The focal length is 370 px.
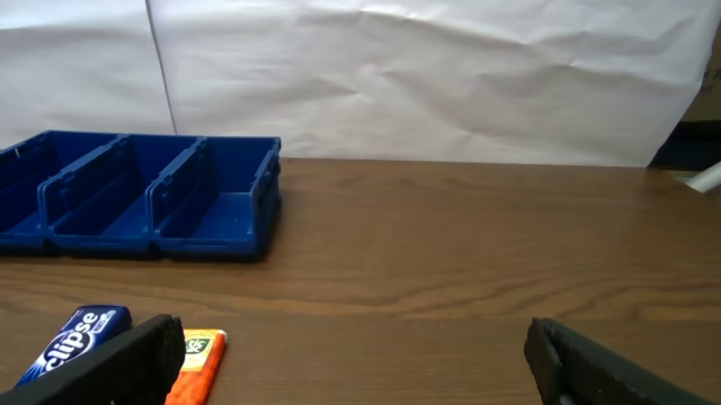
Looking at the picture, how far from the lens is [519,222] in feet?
1.543

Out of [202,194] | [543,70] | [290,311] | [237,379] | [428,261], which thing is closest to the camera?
[237,379]

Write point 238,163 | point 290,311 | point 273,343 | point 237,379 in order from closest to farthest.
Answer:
point 237,379, point 273,343, point 290,311, point 238,163

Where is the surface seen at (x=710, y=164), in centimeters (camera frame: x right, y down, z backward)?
(65.7, -7.7, -68.5)

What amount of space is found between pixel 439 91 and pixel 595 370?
524mm

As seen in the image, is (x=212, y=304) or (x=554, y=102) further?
(x=554, y=102)

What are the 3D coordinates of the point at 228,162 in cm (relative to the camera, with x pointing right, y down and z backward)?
(-16.9, -5.6, -47.7)

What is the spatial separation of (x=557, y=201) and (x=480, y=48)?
24.4 cm

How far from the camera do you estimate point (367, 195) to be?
51.7cm

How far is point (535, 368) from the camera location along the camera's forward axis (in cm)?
9.5

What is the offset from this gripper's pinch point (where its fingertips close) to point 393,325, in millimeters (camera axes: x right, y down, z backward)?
(30, 72, -216)

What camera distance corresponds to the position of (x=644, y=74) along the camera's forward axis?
0.551 metres

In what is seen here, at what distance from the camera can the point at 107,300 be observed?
32.6 cm

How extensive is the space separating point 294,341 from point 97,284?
20.3 centimetres

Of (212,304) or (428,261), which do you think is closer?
(212,304)

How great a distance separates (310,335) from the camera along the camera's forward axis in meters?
0.302

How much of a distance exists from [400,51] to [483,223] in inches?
10.46

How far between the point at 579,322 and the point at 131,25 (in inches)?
25.24

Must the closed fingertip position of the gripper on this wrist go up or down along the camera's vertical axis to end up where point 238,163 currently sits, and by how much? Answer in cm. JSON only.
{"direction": "up", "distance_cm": 8.6}

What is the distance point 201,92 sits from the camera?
1.796 feet

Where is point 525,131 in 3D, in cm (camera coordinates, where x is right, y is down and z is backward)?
(26.8, -12.1, -59.1)

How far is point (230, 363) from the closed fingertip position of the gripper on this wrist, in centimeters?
22.0

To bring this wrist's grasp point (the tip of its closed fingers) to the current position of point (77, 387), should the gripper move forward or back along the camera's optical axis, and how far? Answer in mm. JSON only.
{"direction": "back", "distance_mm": 38}

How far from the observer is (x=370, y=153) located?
600 mm

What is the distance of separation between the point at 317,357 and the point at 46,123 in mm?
600

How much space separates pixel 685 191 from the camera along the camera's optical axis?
56.9cm

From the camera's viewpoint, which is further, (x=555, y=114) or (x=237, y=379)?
(x=555, y=114)
